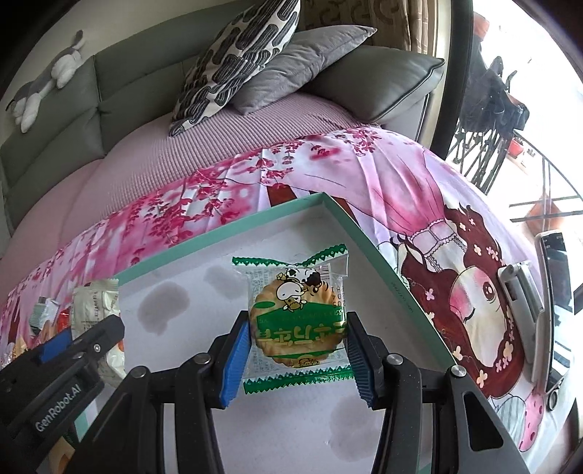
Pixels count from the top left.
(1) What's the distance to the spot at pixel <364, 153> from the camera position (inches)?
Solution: Approximately 11.4 in.
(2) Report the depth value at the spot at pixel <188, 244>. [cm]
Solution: The spot at pixel <188, 244> sits about 17.6 cm away.
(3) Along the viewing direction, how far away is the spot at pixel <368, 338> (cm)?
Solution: About 8.9 cm from the camera.
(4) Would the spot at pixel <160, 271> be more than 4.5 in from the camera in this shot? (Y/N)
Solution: Y
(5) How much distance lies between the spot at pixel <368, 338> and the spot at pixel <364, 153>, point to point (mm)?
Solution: roughly 281 mm
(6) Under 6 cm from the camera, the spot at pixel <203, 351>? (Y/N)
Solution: N
